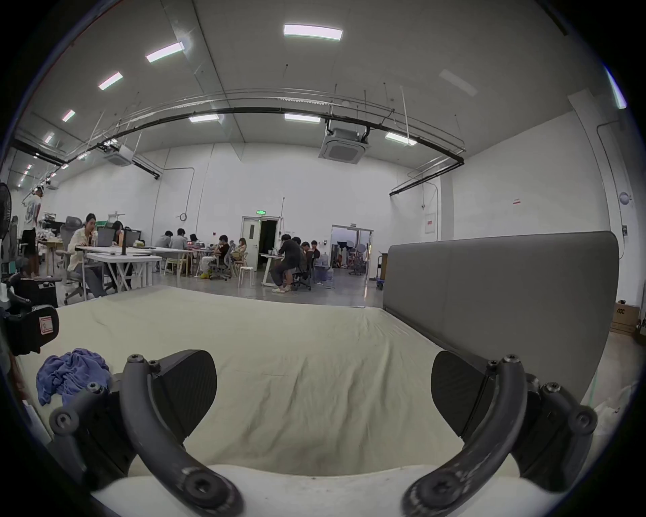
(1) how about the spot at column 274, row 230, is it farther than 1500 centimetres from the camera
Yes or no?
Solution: No
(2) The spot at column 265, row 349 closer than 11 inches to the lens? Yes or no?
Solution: No
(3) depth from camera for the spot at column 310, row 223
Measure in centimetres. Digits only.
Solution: 722.8
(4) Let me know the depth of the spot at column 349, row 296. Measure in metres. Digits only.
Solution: 4.447
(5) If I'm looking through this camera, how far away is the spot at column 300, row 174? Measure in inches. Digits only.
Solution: 280.6
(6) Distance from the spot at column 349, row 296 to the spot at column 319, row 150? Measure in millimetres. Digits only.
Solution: 6140
